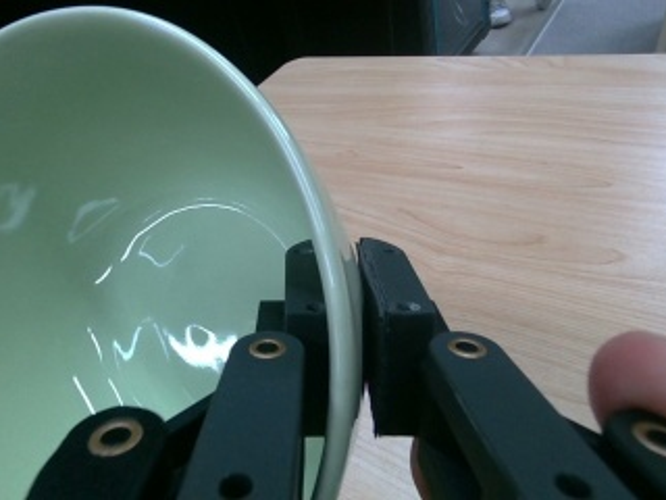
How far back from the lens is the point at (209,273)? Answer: 16.8 centimeters.
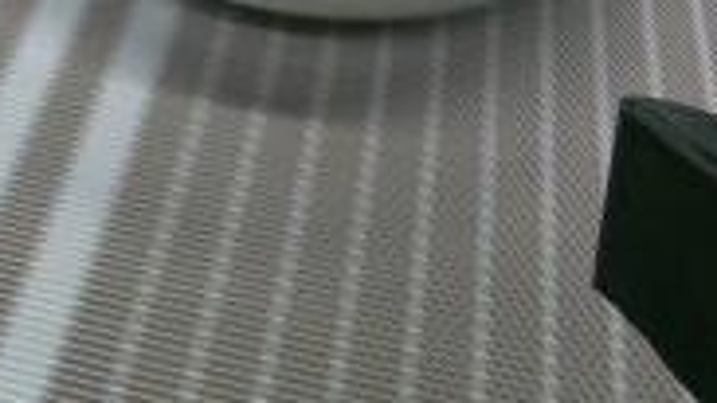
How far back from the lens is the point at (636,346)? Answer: 17.6 centimeters.
